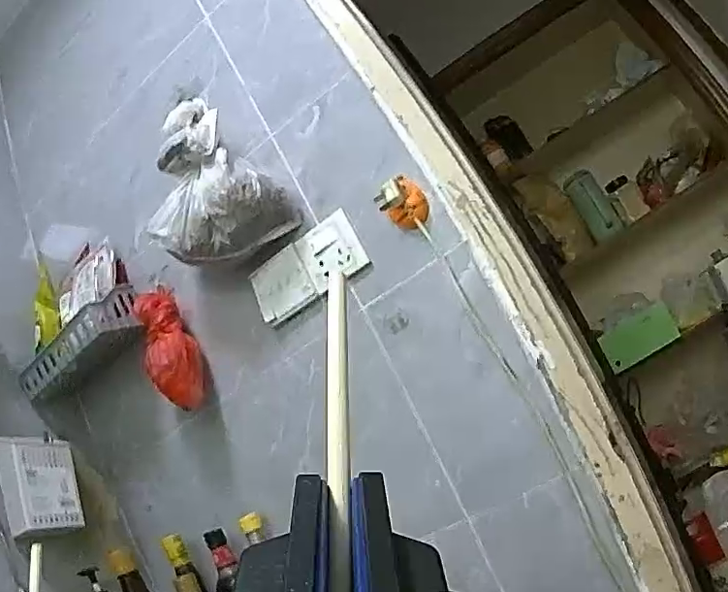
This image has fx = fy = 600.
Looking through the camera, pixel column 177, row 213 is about 31 in away.
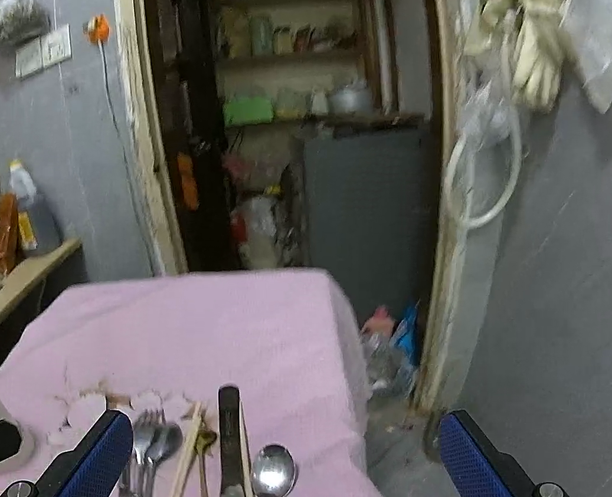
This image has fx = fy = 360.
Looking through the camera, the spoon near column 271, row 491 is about 9 in away.
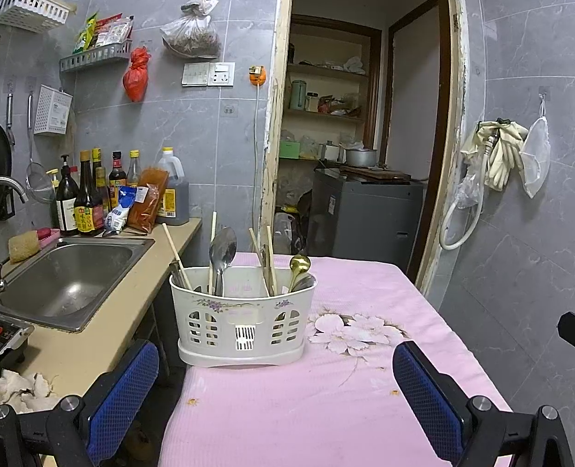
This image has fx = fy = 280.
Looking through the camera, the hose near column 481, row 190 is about 33 in away.
